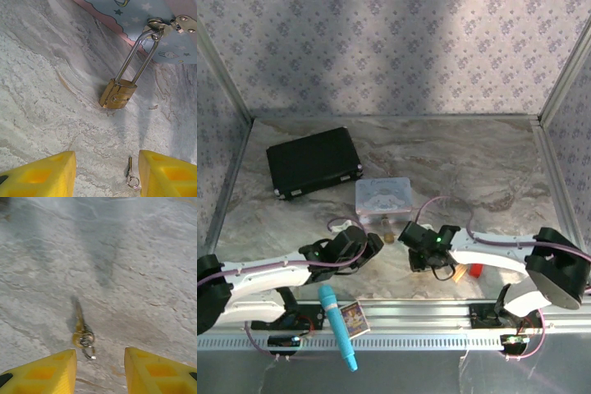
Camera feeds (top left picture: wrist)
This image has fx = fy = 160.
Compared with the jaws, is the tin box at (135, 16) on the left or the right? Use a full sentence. To reach the tin box at (135, 16), the hand has to go right.
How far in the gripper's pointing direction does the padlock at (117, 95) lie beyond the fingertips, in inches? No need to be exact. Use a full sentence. In the pointing direction, the distance still to close between the jaws and the padlock at (117, 95) is 2 inches.
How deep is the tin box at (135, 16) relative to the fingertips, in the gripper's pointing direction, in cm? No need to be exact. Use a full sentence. In the pointing direction, the distance still to close between the jaws and the tin box at (135, 16) is 6 centimetres.
